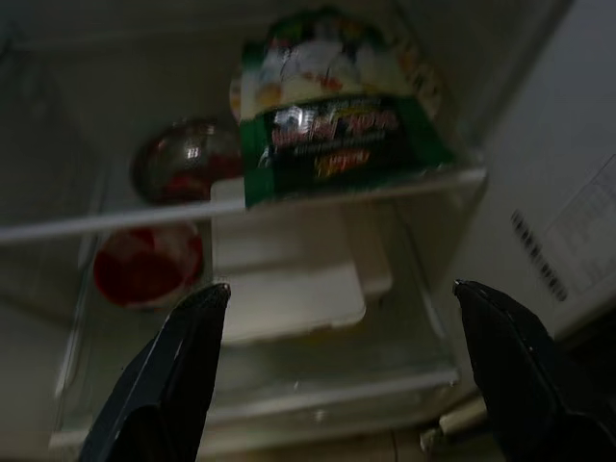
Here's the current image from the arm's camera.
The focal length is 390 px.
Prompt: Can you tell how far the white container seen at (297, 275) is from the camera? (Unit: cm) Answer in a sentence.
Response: The camera sees the white container seen at (297, 275) at a depth of 37.8 centimeters.

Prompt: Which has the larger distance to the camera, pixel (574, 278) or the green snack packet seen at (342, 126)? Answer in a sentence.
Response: Of pixel (574, 278) and the green snack packet seen at (342, 126), the one with the larger depth is the green snack packet seen at (342, 126).

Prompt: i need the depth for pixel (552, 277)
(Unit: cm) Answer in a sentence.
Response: The camera is separated from pixel (552, 277) by 22.3 centimeters.

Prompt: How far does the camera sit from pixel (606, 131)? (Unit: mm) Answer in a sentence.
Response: The camera is separated from pixel (606, 131) by 170 millimeters.

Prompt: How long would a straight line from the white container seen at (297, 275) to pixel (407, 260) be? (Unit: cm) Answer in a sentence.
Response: A string stretched from the white container seen at (297, 275) to pixel (407, 260) would measure 16.6 centimeters.

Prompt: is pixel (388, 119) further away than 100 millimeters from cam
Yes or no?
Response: yes

